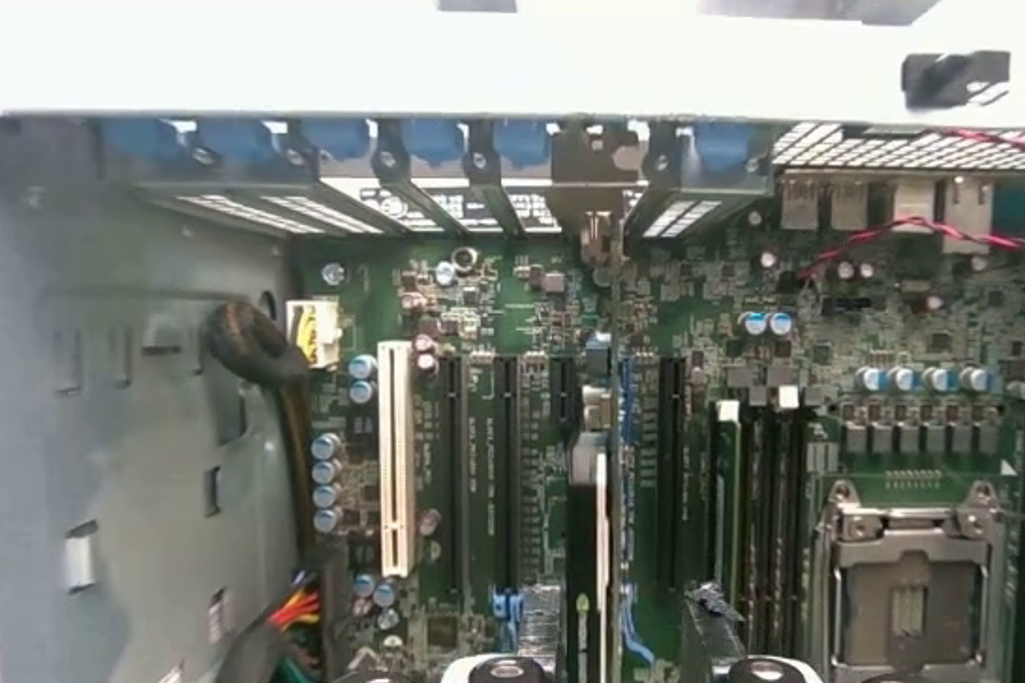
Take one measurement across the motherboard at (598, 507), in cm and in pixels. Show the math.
Actual size ~ 27.3 cm
Edges: (316, 527), (1023, 477)
Apparent size = sqrt((1023 - 316)**2 + (527 - 477)**2) = 709 px
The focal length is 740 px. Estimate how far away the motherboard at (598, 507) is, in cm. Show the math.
Depth = focal length * actual size / apparent size = 740 * 27.3 / 709 = 28.5 cm
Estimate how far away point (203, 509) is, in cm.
21.5
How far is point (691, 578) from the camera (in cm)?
28.3
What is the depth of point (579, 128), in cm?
15.9
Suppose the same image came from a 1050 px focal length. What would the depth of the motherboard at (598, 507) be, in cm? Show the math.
Depth = focal length * actual size / apparent size = 1050 * 27.3 / 709 = 40.4 cm
